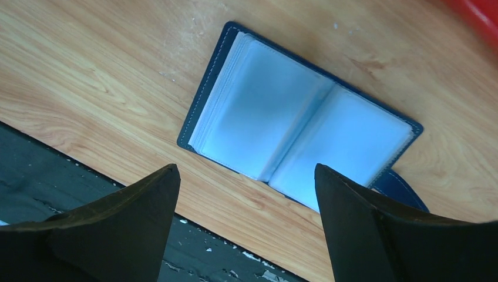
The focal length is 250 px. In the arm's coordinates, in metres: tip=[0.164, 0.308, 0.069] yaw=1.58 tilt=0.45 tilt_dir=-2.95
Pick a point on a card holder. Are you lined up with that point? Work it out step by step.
Card holder: at (388, 184)
Going straight down, the gripper lands at: (244, 138)
Error right in the image ≈ 0.116 m
Error up in the image ≈ -0.040 m
Image right, in the arm's axes = (cos(yaw), sin(yaw)) = (cos(1.58), sin(1.58)) = (-0.009, 1.000)
Image up, in the arm's axes = (-sin(yaw), cos(yaw)) = (-1.000, -0.009)
Move = error right × image right + error up × image up = 0.116 × (-0.009, 1.000) + (-0.040) × (-1.000, -0.009) = (0.039, 0.116) m
New position = tip + move = (0.164, 0.308) + (0.039, 0.116) = (0.203, 0.424) m
Length of the move = √(0.039² + 0.116²) = 0.122 m
Lined up (within 0.02 m)? 0.122 ≥ 0.02, so no
